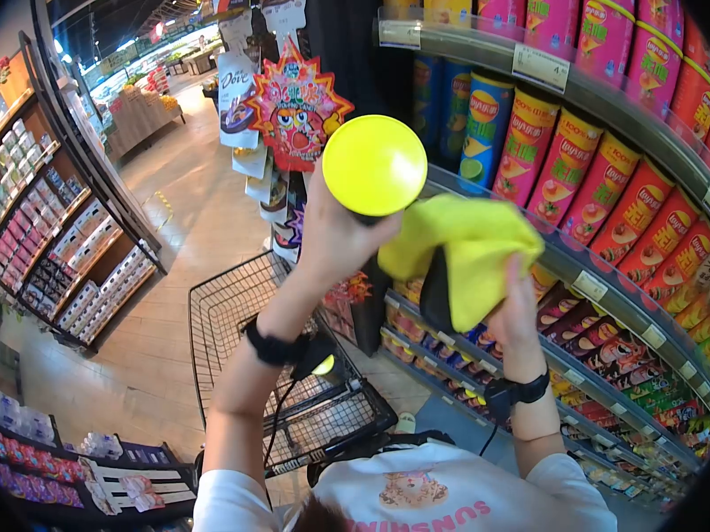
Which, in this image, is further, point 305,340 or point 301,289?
point 305,340

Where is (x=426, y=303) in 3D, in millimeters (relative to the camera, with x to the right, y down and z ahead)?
(92, 49, 339)

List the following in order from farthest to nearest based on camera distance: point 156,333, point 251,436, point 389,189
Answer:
point 156,333 → point 251,436 → point 389,189

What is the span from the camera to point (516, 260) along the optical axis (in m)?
0.246

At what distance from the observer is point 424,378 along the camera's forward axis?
1287 millimetres

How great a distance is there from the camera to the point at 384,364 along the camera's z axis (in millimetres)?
1461

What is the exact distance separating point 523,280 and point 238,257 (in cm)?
197.2

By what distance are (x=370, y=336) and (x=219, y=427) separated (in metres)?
0.957

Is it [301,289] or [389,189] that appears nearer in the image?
[389,189]

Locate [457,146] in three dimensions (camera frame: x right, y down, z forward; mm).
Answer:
(200, -228, 463)

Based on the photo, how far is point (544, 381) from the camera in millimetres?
280

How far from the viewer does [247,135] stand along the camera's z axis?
0.425 metres

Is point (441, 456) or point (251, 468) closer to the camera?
point (251, 468)

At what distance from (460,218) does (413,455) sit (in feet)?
1.202

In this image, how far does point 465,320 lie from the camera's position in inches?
12.06

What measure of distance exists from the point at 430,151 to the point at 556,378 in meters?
0.735

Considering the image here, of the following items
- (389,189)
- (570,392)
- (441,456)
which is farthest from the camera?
(570,392)

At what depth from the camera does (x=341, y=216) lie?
0.824 ft

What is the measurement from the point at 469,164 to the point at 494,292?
0.238m

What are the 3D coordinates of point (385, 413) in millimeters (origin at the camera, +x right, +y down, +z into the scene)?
(60, 282, 464)

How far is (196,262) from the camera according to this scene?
1.848 metres

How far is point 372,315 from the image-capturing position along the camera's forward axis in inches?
41.11

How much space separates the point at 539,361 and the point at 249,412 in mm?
359
